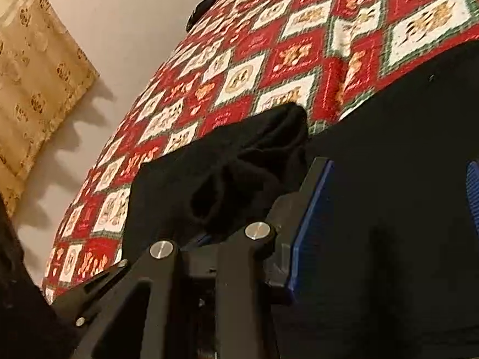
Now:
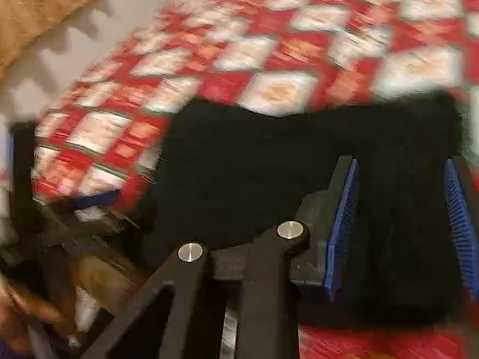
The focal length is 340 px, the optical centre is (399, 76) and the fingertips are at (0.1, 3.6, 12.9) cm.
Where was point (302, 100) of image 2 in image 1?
[307, 102]
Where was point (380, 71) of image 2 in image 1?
[385, 42]
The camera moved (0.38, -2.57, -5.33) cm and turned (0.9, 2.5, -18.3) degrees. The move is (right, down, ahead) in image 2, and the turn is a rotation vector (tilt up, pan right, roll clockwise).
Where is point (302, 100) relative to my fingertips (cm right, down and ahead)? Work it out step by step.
Match in image 1: (307, 102)
Lens distortion: small
Without the rotation = (307, 102) rotated by (-0.9, -2.5, 18.3) degrees = (287, 75)
Parallax in y = 75 − 100 = -25 px
Pixels from centre = 75 − 76 = -1 px
Depth = (focal length × move down − pixels from centre × move ahead) ÷ parallax = (340 × (-2.57) − (-1) × (-5.33)) ÷ (-25) = (-873.8 − 5.33) ÷ (-25) = -879.13 ÷ (-25) = 35.2 cm
Right of the camera ≈ -10.3 cm
Down from the camera ≈ 2.6 cm
Offset = (right, down, depth) − fingertips = (-10.3, 2.6, 35.2) − (0.1, 3.6, 12.9) = (-10.4, -1.0, 22.3) cm
Between the fingers? no
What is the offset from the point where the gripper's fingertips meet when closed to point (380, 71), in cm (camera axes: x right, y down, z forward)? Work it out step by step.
Match in image 1: (385, 42)
Lens distortion: small
Without the rotation = (385, 42) rotated by (-0.9, -2.5, 18.3) degrees = (381, 42)
Parallax in y = 42 − 71 = -29 px
Pixels from centre = 42 − 76 = -34 px
Depth = (focal length × move down − pixels from centre × move ahead) ÷ parallax = (340 × (-2.57) − (-34) × (-5.33)) ÷ (-29) = (-873.8 − 181.22) ÷ (-29) = -1055.02 ÷ (-29) = 36.4 cm
Right of the camera = (x − centre x) × depth ÷ focal length = (380 − 399) × 36.4 ÷ 340 = -2.0 cm
Down from the camera = (y − centre y) × depth ÷ focal length = (71 − 76) × 36.4 ÷ 340 = -0.5 cm
Offset = (right, down, depth) − fingertips = (-2.0, -0.5, 36.4) − (0.1, 3.6, 12.9) = (-2.1, -4.1, 23.5) cm
Between the fingers? no
